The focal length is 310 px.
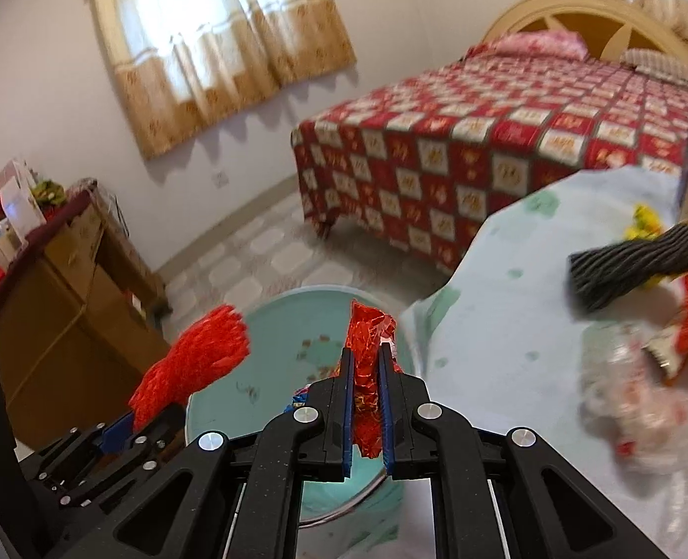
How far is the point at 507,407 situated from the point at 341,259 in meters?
1.195

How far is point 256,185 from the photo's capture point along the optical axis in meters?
1.902

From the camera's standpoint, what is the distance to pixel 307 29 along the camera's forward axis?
1.512 m

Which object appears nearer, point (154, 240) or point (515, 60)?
point (515, 60)

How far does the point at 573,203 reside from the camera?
255mm

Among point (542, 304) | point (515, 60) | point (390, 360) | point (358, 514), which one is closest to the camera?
point (390, 360)

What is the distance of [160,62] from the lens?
1.132 metres

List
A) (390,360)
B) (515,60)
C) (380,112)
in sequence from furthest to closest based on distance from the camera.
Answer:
(515,60)
(380,112)
(390,360)

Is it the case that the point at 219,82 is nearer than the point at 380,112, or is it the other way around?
the point at 380,112

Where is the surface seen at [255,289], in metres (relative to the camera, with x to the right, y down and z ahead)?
(-0.406, 0.048, 1.380)

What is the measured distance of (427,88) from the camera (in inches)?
36.33

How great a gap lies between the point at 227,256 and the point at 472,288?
167.6cm

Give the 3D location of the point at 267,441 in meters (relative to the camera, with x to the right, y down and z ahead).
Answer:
(-0.019, 0.039, 0.066)

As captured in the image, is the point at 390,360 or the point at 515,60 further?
the point at 515,60

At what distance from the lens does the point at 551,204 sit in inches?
10.43

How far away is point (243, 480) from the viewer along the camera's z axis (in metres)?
0.065

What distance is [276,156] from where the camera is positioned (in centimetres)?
190.1

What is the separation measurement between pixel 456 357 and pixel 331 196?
1.077 m

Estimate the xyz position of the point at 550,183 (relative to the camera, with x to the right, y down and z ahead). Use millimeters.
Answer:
(363, -171, 436)

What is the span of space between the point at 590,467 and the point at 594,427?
0.026 metres

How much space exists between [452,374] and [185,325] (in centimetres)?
146.7

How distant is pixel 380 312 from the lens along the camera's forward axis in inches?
4.80

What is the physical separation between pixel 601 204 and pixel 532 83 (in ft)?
2.757
